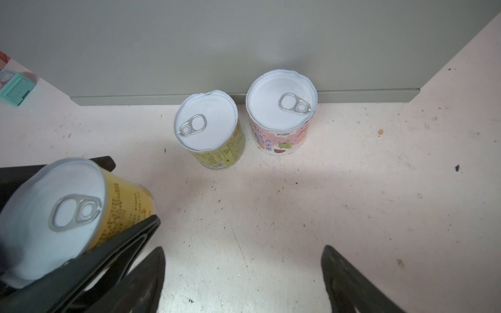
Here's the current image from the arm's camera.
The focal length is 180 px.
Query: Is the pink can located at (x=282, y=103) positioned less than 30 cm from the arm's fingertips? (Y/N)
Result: Y.
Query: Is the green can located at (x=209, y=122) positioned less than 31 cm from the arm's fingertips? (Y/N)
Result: Y.
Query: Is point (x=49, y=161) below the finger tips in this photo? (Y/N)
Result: N.
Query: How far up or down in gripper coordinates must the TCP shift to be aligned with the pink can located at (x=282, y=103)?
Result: 5.0 cm up.
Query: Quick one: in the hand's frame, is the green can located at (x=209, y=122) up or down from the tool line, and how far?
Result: 3.1 cm up.
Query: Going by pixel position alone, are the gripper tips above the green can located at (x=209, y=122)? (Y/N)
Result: N.
